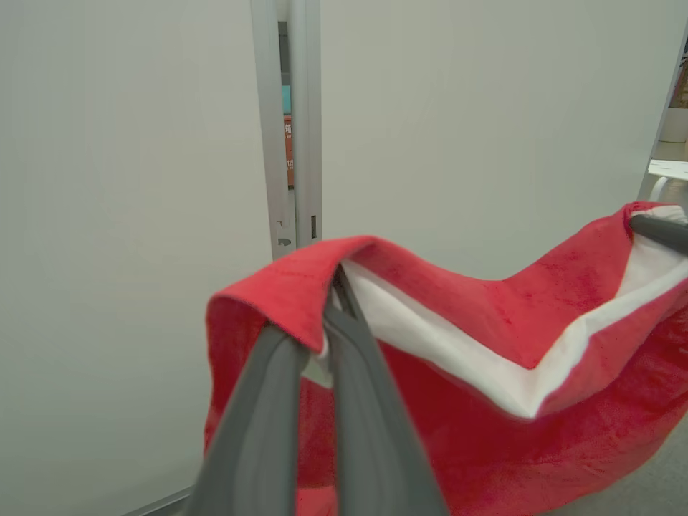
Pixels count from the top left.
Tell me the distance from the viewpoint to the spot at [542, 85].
Approx. 62.4 centimeters.
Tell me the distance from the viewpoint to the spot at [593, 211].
Approx. 85.1 centimeters.
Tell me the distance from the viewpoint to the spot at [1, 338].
Approx. 34.6 centimeters.
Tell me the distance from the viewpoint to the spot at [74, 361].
Approx. 39.7 centimeters.
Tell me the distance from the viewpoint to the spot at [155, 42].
Approx. 32.5 centimeters.
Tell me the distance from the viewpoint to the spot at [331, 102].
Approx. 44.5 centimeters.
